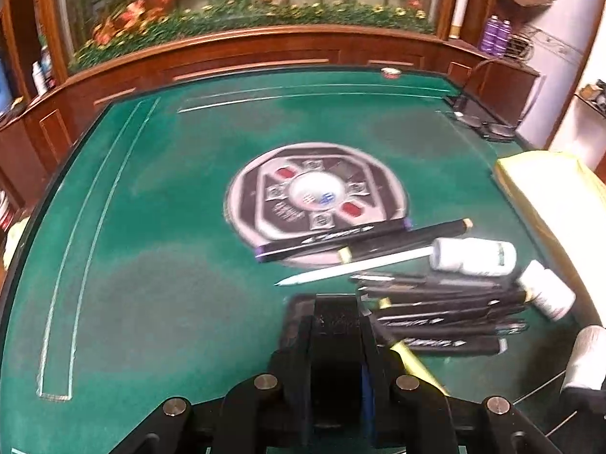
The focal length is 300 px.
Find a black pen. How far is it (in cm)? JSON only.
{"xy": [335, 238], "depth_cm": 26.3}
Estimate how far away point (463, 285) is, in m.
0.253
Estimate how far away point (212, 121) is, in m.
0.411
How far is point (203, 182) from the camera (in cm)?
32.0
